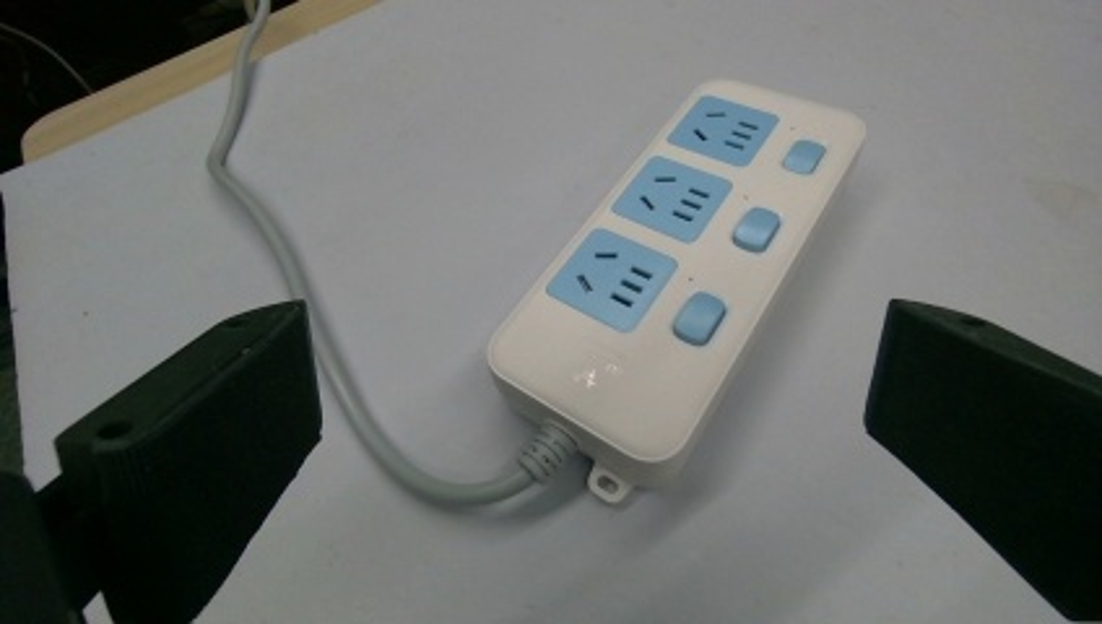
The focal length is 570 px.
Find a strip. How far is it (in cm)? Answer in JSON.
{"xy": [677, 274], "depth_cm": 18.9}
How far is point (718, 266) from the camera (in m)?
0.189
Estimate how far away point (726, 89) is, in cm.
23.8
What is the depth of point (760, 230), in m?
0.192
